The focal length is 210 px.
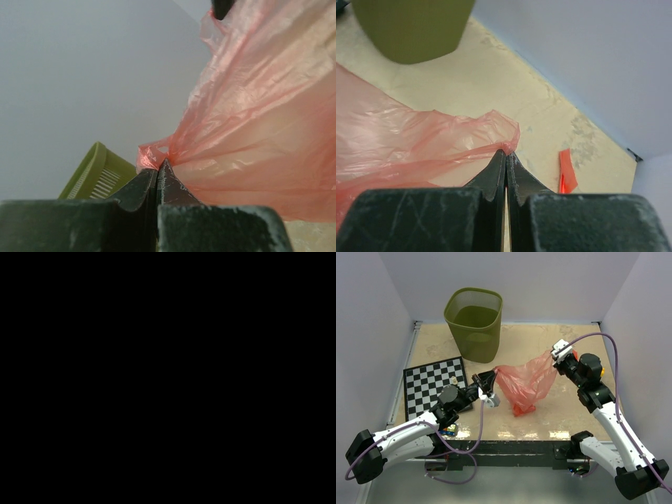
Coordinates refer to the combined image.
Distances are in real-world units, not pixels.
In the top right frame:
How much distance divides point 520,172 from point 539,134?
43.5cm

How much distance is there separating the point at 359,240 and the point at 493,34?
2.170 feet

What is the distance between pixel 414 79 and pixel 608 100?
0.52 meters

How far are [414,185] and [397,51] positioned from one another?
10.31 inches

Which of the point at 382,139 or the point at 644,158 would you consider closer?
the point at 382,139

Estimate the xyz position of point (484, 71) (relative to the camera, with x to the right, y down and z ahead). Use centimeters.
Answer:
(-6.4, -15.0, 53.8)

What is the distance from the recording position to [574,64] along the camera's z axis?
0.58 meters

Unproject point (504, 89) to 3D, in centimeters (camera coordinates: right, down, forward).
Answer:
(-0.9, -10.6, 54.3)

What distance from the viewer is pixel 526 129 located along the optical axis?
20.41 inches

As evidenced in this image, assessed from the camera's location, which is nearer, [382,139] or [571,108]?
[382,139]

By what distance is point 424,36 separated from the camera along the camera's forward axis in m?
0.39

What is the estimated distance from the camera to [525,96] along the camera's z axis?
562 millimetres

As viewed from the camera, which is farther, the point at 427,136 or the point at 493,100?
the point at 493,100

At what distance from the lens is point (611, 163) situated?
592 millimetres

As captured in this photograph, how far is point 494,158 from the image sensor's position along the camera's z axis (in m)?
0.12

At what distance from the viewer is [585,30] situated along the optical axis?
20.02 inches

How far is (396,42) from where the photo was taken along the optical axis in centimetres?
37.7

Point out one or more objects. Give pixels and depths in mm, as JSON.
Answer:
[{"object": "small flat red strip bag", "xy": [565, 170], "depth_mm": 479}]
